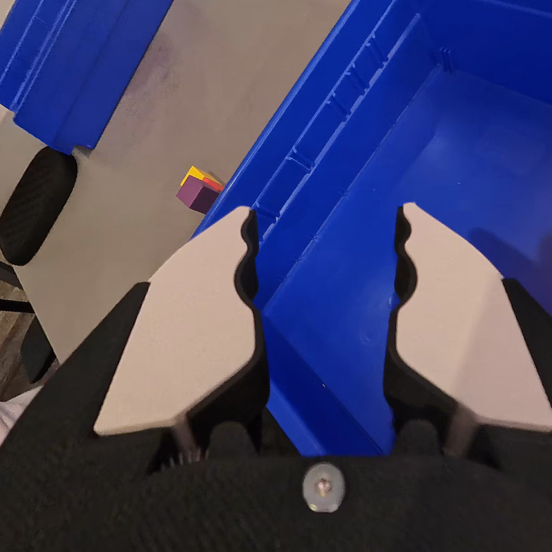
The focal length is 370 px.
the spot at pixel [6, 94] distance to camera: 626 millimetres
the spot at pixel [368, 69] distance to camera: 237 millimetres
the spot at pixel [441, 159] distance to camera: 257 millimetres
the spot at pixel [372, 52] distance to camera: 229 millimetres
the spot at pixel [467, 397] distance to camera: 65 millimetres
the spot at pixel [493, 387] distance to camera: 65 millimetres
